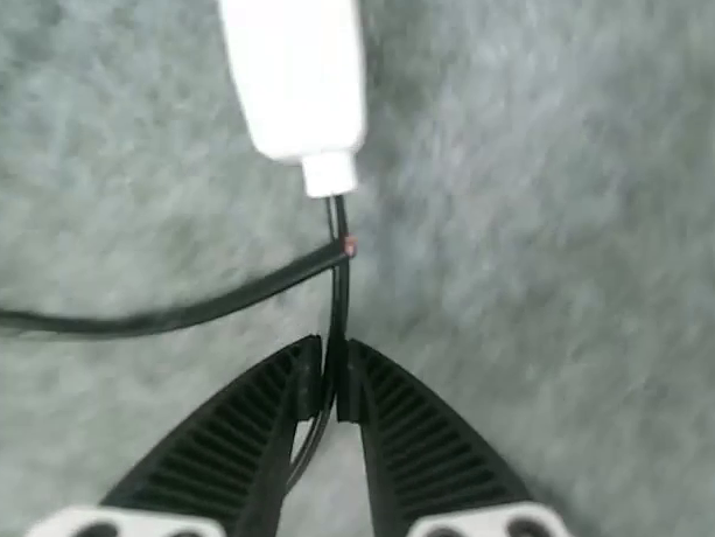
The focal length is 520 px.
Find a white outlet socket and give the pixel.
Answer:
(295,71)

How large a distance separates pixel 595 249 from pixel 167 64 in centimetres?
10.6

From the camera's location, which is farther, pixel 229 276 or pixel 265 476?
pixel 229 276

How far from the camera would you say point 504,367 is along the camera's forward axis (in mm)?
133

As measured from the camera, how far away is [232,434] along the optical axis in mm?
94

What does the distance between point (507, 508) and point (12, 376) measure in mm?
115

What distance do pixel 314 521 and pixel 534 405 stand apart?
0.07m

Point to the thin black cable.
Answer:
(337,287)

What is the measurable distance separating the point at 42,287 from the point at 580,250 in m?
0.12

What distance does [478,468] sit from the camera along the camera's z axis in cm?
8.7

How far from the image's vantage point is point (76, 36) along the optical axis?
0.356 feet

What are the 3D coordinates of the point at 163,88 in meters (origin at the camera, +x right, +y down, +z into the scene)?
(-0.041, -0.038, 0.112)

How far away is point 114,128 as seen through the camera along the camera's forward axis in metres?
0.11

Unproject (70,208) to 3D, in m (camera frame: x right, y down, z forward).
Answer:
(-0.062, -0.013, 0.117)

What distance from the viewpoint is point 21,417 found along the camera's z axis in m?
0.13

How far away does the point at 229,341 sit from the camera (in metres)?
0.13

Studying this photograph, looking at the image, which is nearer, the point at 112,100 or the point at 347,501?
the point at 112,100

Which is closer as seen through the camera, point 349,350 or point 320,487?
point 349,350

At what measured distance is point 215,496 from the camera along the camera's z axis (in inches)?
3.25
